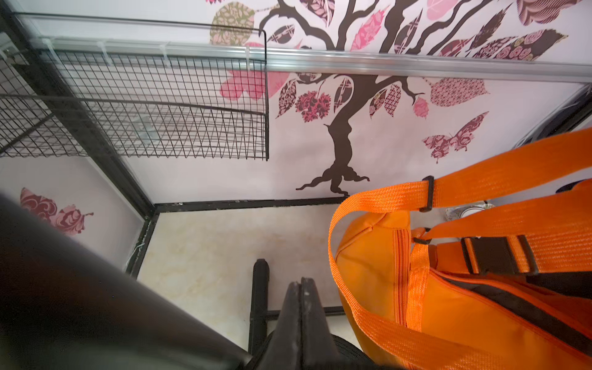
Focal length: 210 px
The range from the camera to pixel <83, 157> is 16.8 inches.
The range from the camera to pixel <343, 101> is 19.3 inches.
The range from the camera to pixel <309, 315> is 2.8 inches.
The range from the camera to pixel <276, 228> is 24.3 inches.
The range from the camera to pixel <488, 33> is 16.3 inches.
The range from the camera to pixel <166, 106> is 16.8 inches.
